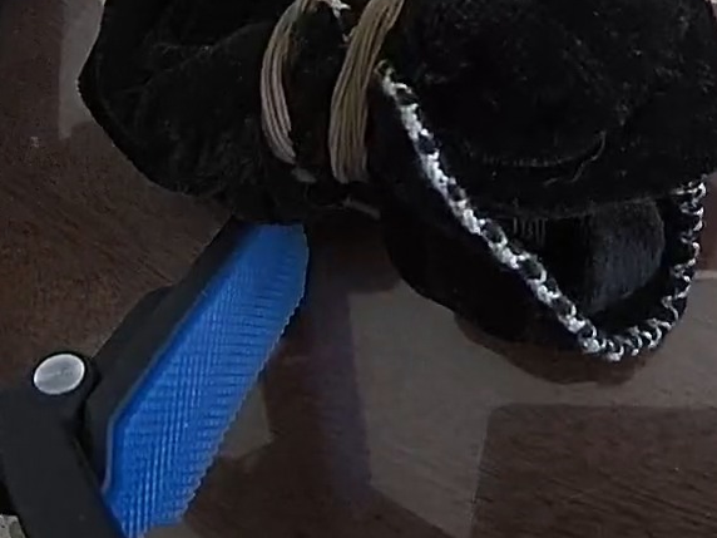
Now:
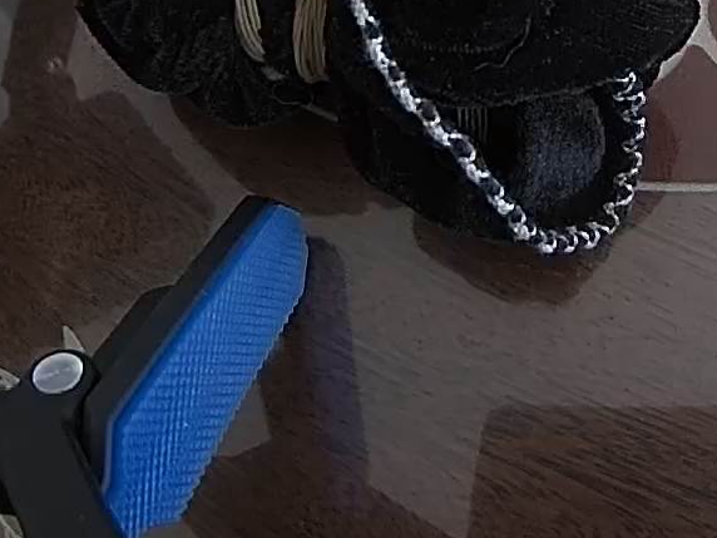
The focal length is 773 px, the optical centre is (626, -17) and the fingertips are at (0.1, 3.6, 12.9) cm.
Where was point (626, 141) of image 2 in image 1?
[684, 232]
